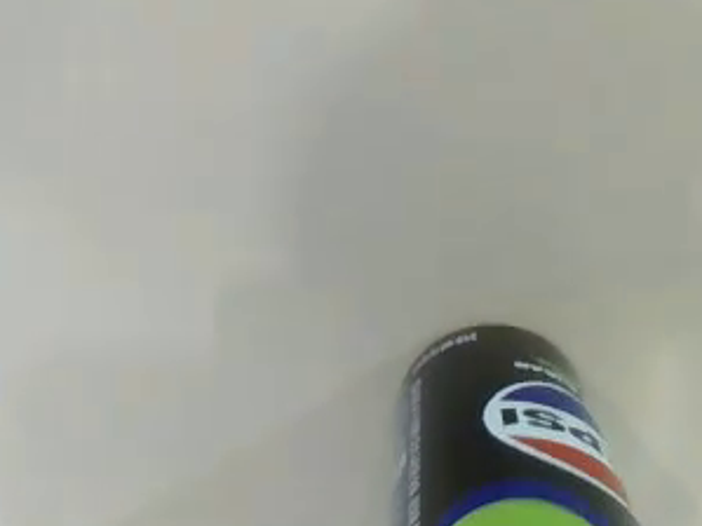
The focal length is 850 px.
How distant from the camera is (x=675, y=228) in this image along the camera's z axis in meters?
0.234

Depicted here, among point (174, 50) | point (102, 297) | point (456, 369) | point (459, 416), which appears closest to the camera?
point (459, 416)

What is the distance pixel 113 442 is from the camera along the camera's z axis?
0.872 ft

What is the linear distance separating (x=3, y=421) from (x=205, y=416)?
72 millimetres

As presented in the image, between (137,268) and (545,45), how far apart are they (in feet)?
0.438

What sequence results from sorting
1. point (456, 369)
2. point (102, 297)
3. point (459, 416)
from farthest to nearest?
point (102, 297), point (456, 369), point (459, 416)

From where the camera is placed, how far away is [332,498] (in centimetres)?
26.5

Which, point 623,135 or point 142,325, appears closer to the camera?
point 623,135

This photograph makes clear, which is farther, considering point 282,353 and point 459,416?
point 282,353

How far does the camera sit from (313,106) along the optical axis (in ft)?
0.766

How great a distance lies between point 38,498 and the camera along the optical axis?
274mm

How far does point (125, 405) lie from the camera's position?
0.860ft

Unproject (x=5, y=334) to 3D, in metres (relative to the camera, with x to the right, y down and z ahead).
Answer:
(-0.112, 0.020, 0.259)

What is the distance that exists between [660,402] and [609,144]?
83 mm

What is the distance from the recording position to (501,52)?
0.226 metres

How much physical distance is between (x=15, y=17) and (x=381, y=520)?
0.193 meters

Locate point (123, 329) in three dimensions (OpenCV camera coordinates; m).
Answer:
(-0.071, 0.019, 0.255)

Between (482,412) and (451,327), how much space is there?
67 millimetres

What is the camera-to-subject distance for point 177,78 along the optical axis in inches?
9.23

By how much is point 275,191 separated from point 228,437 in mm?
80

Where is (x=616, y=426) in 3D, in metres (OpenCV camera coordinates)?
(0.082, 0.050, 0.251)

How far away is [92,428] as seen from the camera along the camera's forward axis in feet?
0.870

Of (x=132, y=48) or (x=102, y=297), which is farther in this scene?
(x=102, y=297)
